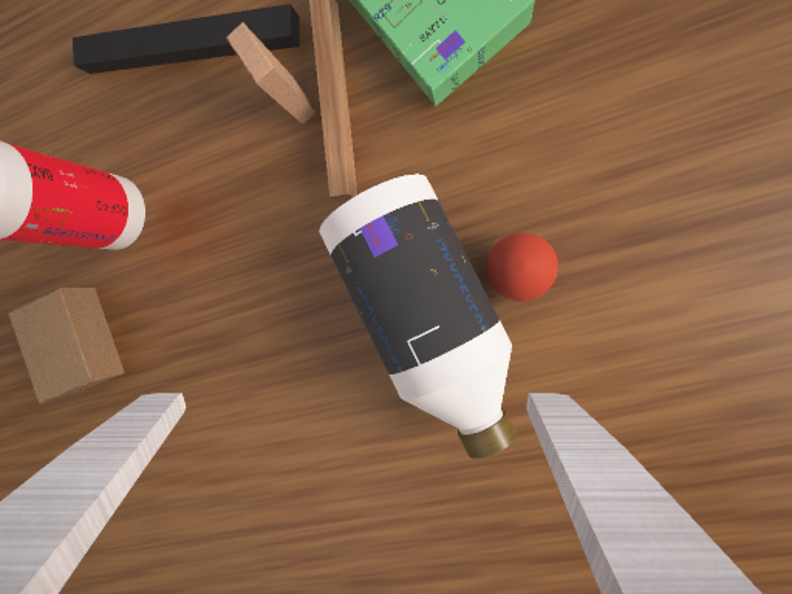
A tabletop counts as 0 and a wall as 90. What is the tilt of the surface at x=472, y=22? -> 0 degrees.
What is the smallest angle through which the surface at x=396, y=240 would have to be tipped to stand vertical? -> 77 degrees.
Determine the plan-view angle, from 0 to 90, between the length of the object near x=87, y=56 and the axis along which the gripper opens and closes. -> 0 degrees.
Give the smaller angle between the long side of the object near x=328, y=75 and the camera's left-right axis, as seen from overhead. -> 84 degrees.
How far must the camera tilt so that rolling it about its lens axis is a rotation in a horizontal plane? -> 12 degrees.
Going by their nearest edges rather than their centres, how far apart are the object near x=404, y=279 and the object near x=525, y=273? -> 0.006 m.
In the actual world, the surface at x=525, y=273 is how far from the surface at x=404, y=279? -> 0.067 m.
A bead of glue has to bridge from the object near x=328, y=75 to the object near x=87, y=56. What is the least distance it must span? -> 0.015 m.
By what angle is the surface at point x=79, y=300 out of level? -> 90 degrees.
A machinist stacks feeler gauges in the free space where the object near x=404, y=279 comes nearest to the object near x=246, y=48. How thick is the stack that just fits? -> 0.086 m.
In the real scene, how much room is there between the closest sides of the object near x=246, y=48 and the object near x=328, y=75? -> 0.010 m.
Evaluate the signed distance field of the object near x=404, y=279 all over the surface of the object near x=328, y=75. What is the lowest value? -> 0.020 m.
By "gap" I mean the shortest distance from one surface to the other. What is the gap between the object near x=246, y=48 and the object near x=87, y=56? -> 0.019 m.
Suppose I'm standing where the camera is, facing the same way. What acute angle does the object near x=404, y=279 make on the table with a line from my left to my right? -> 63 degrees.
